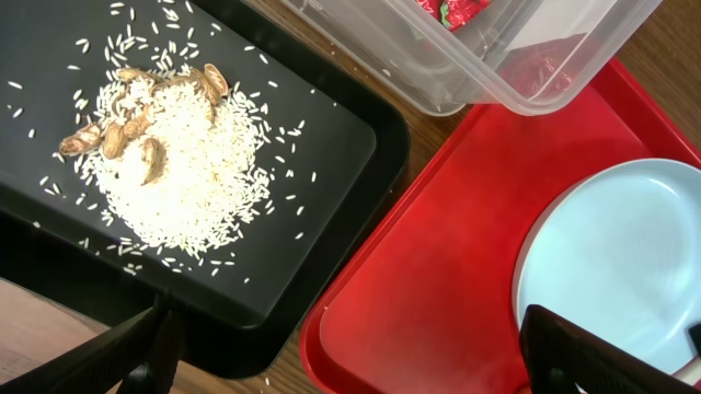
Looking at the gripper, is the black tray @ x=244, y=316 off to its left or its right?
The black tray @ x=244, y=316 lies to the gripper's left.
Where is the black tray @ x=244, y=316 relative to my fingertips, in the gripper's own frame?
It's 7.3 cm to the left, 10.9 cm down and 11.3 cm forward in the gripper's frame.
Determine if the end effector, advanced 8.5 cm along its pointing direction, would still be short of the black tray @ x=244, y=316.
Yep.
